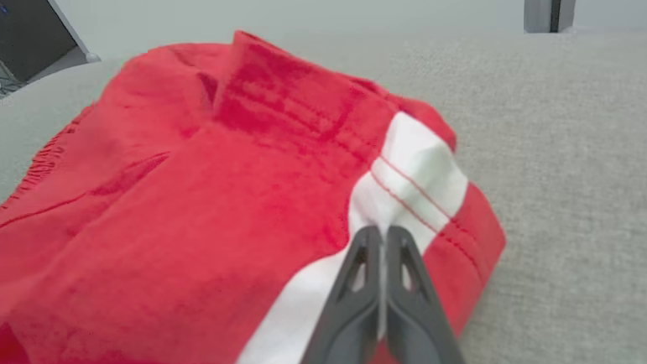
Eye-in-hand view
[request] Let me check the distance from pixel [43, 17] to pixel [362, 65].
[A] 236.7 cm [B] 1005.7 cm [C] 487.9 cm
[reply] [A]
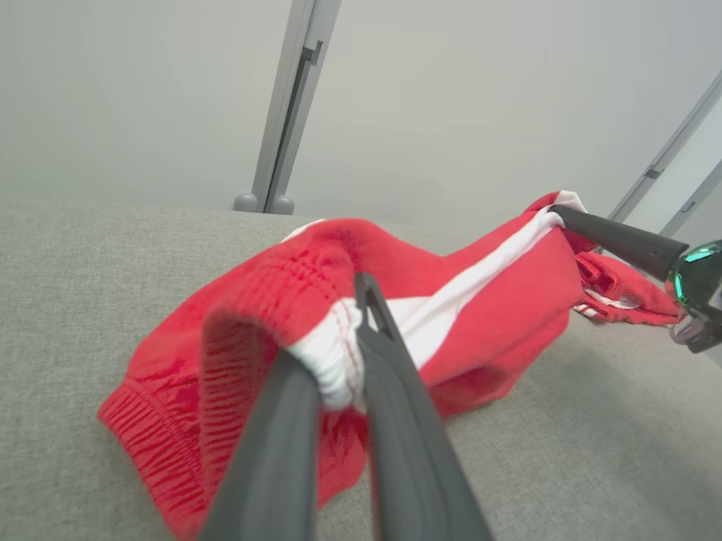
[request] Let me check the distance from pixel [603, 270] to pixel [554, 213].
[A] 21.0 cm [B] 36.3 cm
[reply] [A]
